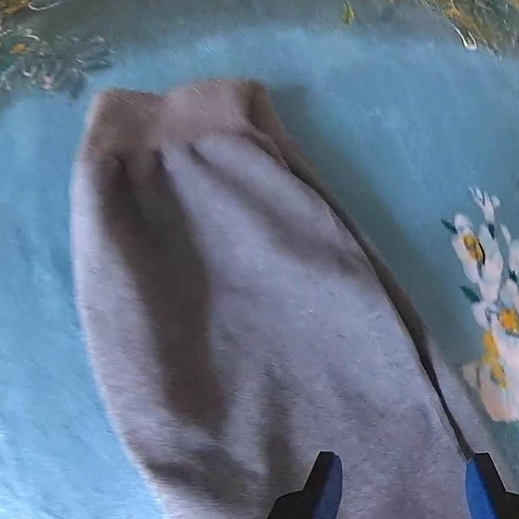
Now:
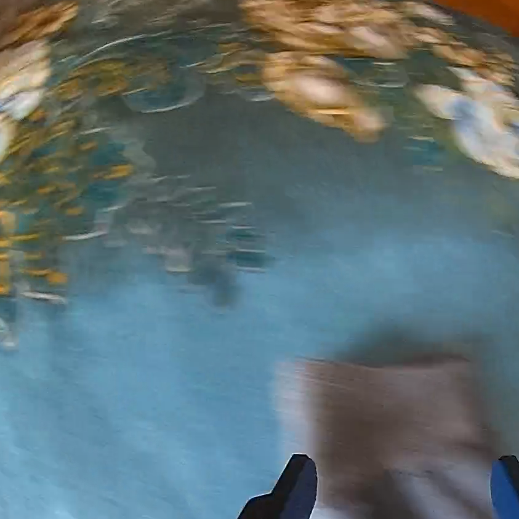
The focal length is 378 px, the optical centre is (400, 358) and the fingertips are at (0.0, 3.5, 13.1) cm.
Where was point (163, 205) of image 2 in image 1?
[43, 56]
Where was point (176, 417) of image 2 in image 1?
[31, 174]
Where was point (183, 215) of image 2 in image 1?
[56, 57]
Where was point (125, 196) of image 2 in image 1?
[19, 60]
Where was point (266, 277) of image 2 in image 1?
[108, 73]
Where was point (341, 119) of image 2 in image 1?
out of view
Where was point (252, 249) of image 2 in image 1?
[103, 61]
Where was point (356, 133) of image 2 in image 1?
out of view
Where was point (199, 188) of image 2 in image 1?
[71, 38]
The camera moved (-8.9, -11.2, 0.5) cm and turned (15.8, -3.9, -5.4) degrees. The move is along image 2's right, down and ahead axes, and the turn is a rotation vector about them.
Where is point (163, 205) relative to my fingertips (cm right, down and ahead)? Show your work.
Same point in image 1: (43, 56)
Lens distortion: too large to triangulate
Estimated depth ≈ 16.8 cm
Right of the camera ≈ -13.2 cm
Down from the camera ≈ -8.5 cm
Offset = (right, down, depth) - fingertips = (-13.2, -8.5, 16.8) - (0.0, 3.5, 13.1) = (-13.2, -12.0, 3.7) cm
Between the fingers? no
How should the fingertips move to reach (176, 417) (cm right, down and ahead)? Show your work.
Same point in image 1: (31, 174)
Lens distortion: too large to triangulate
Estimated depth ≈ 14.9 cm
Right of the camera ≈ -10.2 cm
Down from the camera ≈ 2.7 cm
Offset = (right, down, depth) - fingertips = (-10.2, 2.7, 14.9) - (0.0, 3.5, 13.1) = (-10.2, -0.8, 1.8) cm
Between the fingers? no
